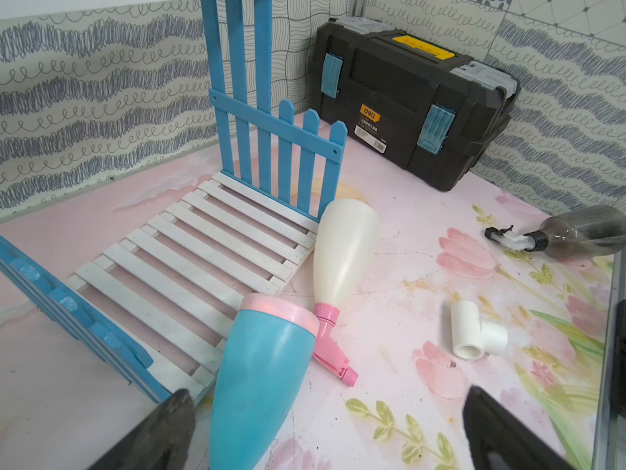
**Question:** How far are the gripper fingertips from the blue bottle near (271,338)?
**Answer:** around 16.1 cm

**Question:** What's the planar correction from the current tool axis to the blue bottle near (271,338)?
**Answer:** left 5.0 cm and down 9.2 cm

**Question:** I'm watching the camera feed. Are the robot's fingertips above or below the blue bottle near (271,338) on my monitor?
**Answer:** below

